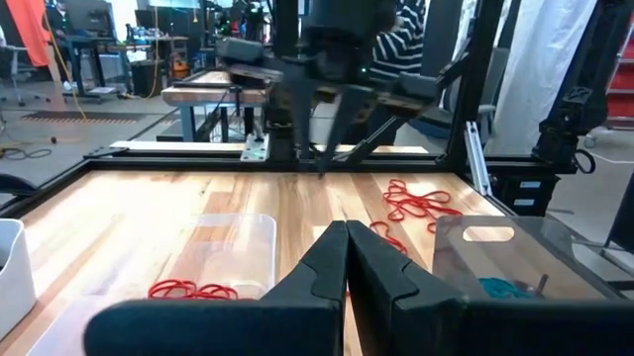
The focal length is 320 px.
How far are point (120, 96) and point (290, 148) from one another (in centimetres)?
562.6

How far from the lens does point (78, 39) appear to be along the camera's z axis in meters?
4.362

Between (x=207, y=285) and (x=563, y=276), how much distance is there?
0.376m

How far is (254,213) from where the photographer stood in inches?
19.26

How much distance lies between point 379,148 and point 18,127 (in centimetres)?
469.1

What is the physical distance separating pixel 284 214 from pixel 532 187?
0.555 metres

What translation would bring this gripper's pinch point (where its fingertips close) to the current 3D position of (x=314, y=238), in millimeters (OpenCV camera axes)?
(-17, 60, 325)

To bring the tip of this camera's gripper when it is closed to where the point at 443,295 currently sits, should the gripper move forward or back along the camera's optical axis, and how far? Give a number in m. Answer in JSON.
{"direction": "back", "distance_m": 0.051}

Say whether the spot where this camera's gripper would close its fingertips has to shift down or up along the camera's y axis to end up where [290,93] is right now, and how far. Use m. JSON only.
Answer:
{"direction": "up", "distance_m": 0.090}

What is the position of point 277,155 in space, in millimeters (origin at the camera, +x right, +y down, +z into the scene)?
(-83, -50, 644)

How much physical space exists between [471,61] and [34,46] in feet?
18.917

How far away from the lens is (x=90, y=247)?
39.1 cm

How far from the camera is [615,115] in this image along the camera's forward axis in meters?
3.402

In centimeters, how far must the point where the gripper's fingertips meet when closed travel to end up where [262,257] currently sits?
30.4

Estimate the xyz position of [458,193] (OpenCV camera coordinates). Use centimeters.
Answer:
(25.4, 2.3, 58.6)

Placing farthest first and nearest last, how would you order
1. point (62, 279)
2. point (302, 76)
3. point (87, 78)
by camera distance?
point (87, 78), point (62, 279), point (302, 76)

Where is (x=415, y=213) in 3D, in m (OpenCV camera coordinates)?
(0.153, 0.052, 0.511)

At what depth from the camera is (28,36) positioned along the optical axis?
13.852 ft

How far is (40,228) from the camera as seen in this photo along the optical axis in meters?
0.423

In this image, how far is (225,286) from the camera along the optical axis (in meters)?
0.332

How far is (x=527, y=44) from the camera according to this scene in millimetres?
2369

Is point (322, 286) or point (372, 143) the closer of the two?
point (322, 286)

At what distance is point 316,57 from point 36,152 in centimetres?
384.7

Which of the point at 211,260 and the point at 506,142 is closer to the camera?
the point at 211,260

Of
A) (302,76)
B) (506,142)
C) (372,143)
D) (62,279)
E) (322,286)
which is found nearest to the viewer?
(322,286)

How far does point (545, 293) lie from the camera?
0.348 m

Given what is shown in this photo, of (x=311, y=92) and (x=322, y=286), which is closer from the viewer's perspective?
(x=322, y=286)
